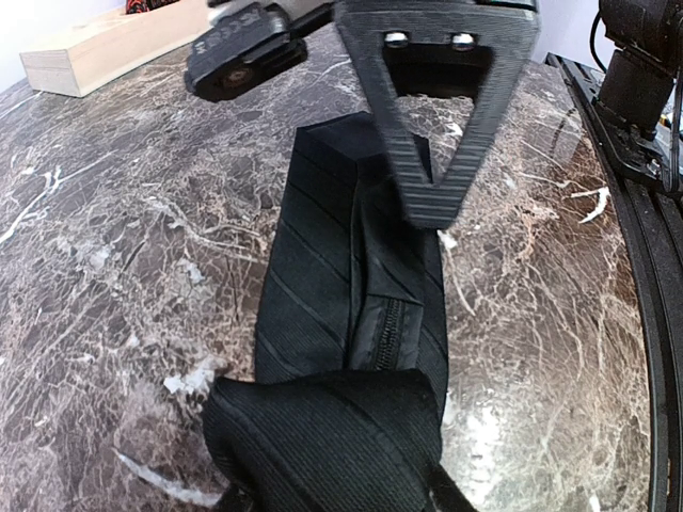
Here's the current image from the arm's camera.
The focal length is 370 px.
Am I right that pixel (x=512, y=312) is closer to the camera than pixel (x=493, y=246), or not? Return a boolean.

True

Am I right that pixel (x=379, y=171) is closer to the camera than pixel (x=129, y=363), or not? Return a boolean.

False

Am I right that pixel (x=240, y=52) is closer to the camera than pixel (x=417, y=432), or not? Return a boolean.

False

